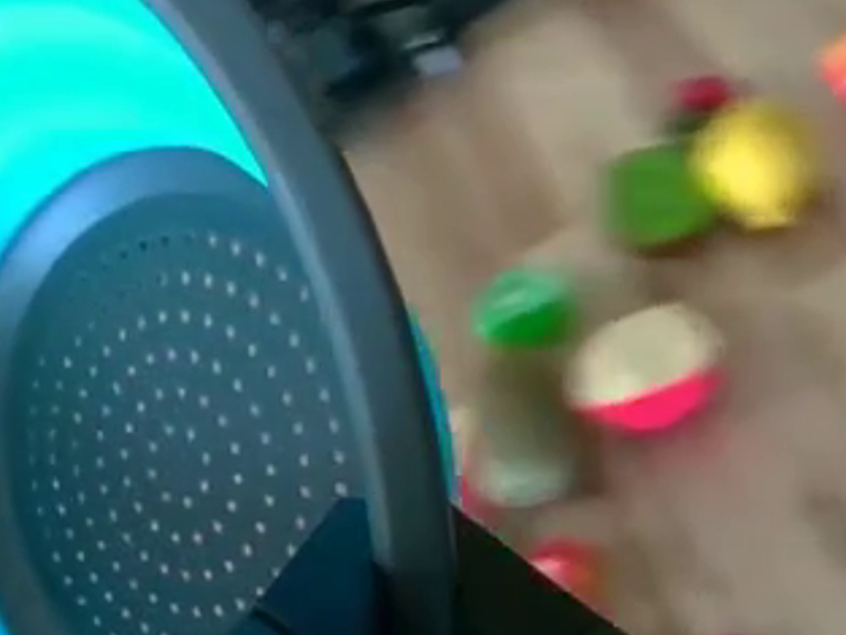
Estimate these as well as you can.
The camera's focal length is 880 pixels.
camera depth of the fruit at pixel [644, 368] ... 368 mm
the fruit at pixel [644, 368] width across ... 63 mm
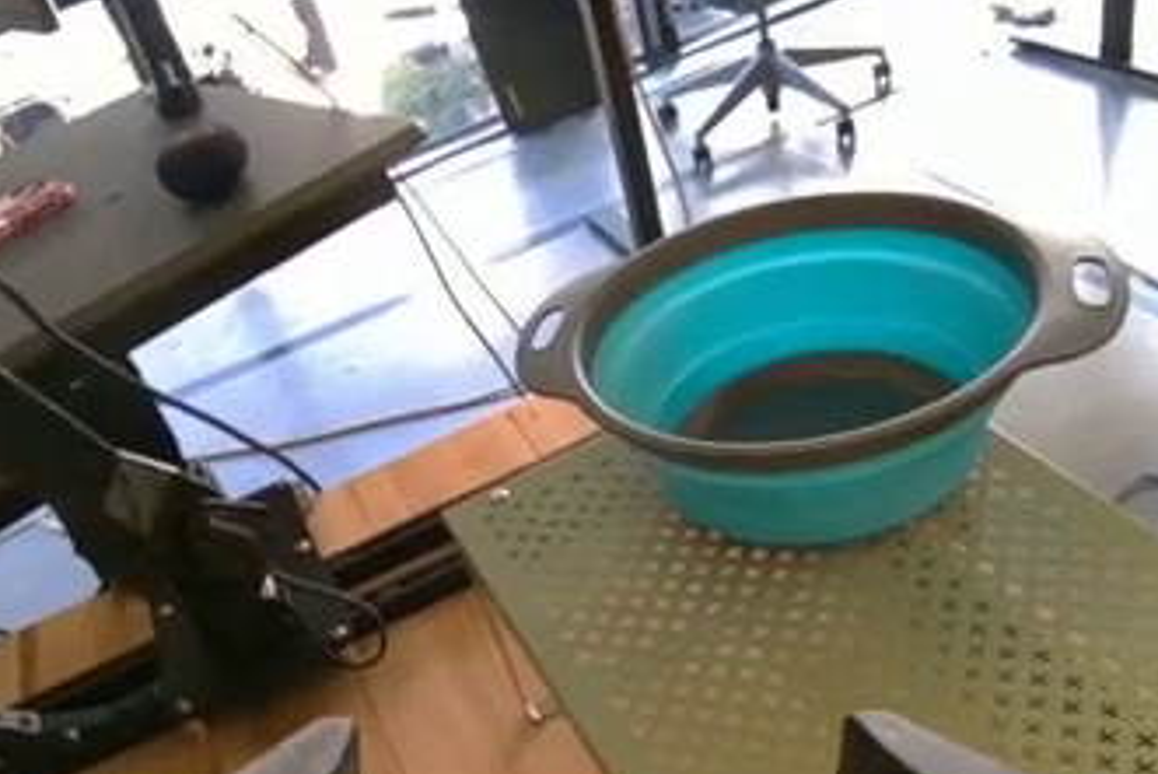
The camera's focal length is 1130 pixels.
camera depth of the blue bowl at pixel [851, 313] ... 545 mm
the blue bowl at pixel [851, 313] width across ... 202 mm
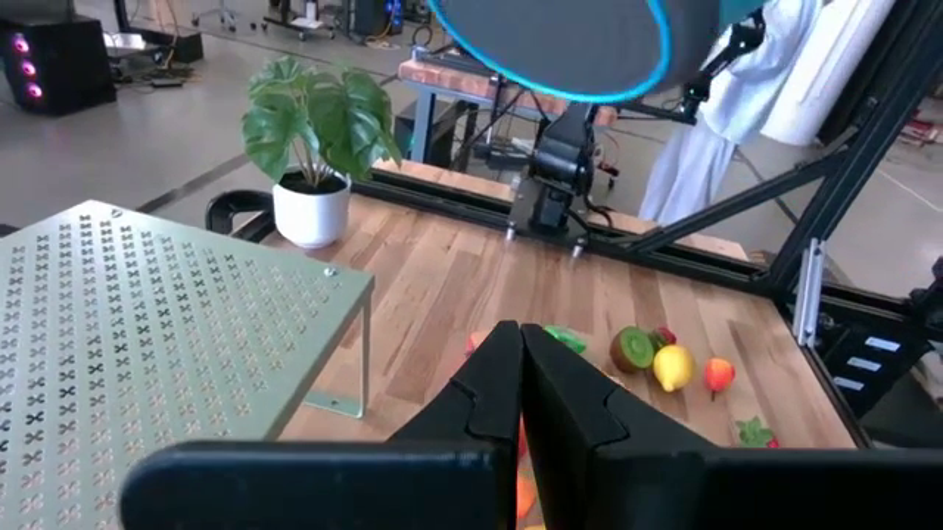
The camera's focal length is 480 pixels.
camera depth of the potted plant at pixel [318, 117] ... 495 mm
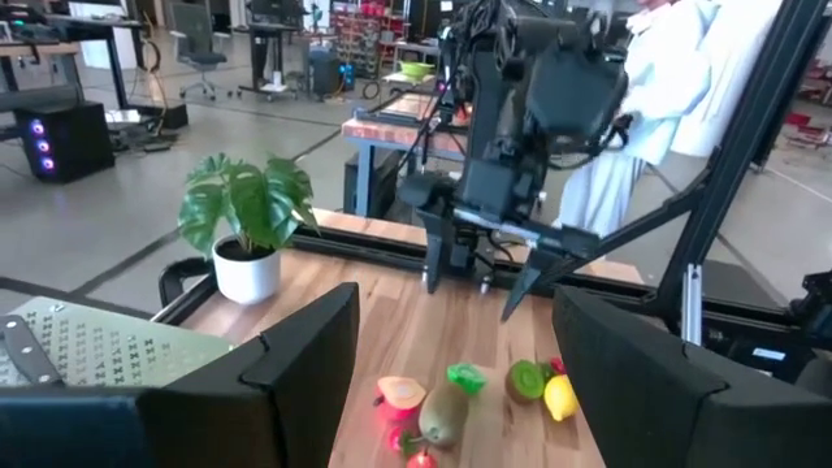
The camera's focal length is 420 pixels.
camera depth of the fruit at pixel [524, 377] ... 527 mm
